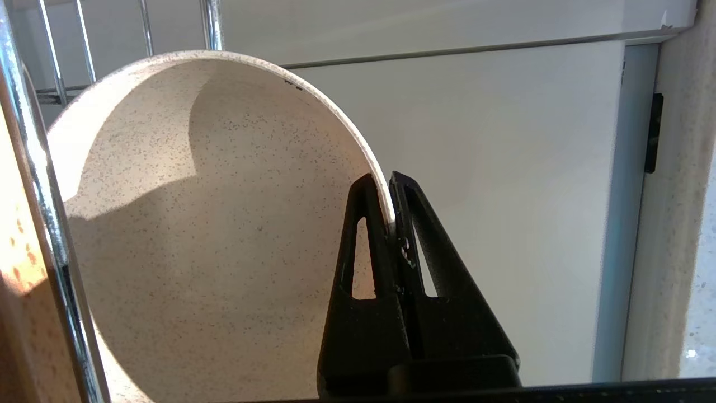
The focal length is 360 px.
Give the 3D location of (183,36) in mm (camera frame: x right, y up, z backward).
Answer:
(-125, 122, -258)

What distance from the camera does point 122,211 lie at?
0.533 feet

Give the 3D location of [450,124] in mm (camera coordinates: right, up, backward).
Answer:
(58, 53, -231)

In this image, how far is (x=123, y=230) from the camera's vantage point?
0.163m

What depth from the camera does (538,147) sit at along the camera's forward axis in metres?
0.219

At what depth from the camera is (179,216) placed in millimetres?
173

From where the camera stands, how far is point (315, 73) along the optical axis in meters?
0.247

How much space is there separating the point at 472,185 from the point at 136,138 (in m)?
0.190

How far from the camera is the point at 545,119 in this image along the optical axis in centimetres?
21.3

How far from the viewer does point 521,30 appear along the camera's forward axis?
0.665 feet

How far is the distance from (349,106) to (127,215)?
0.147 metres

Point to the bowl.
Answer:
[212, 212]

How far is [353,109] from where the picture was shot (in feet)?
0.809

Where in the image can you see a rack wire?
(33, 167)
